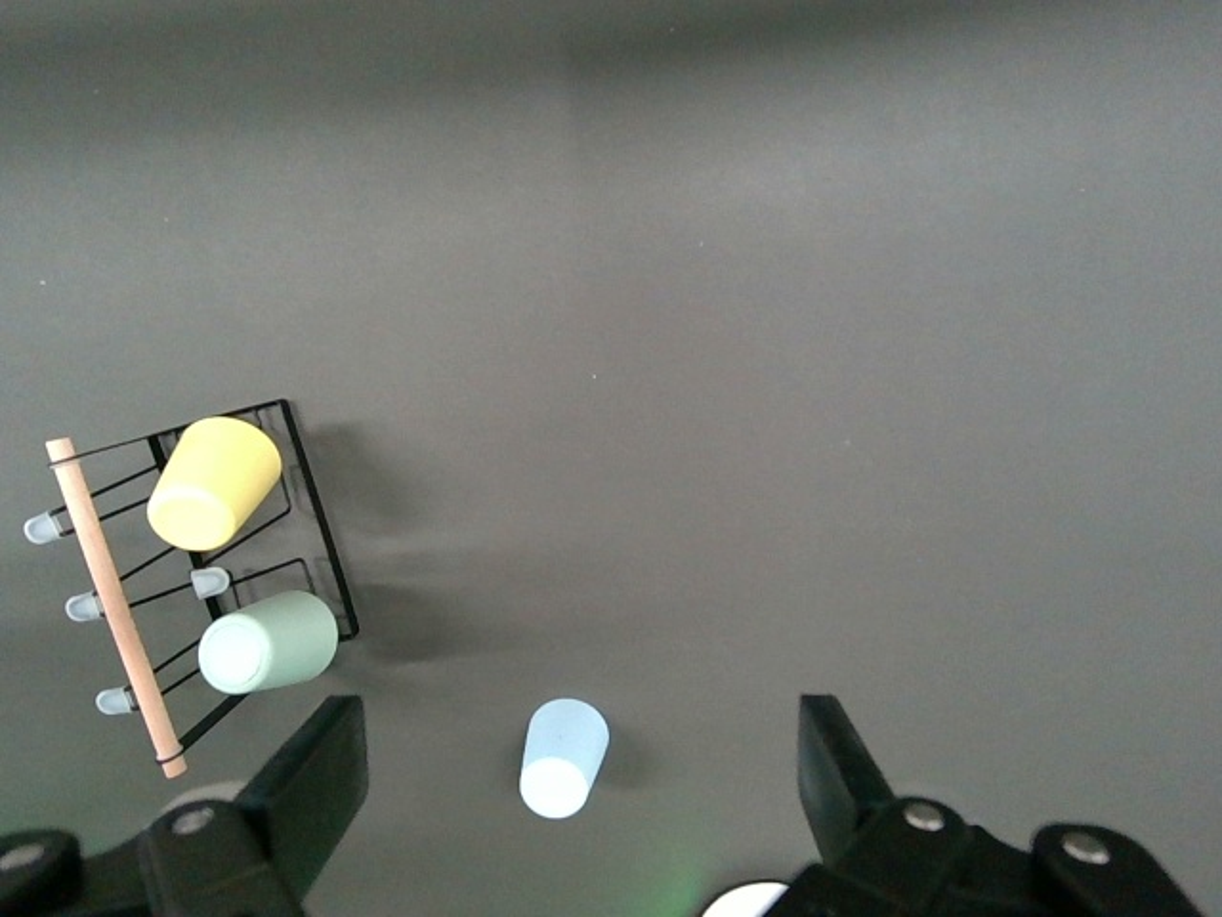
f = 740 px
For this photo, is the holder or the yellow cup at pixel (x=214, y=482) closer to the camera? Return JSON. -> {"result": "yellow cup"}
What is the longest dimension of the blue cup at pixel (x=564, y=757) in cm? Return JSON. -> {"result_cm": 10.5}
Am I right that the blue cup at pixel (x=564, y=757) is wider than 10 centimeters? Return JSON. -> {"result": false}
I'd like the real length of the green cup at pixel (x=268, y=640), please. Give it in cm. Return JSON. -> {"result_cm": 10.3}
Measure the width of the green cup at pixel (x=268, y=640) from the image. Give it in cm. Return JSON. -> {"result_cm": 6.4}
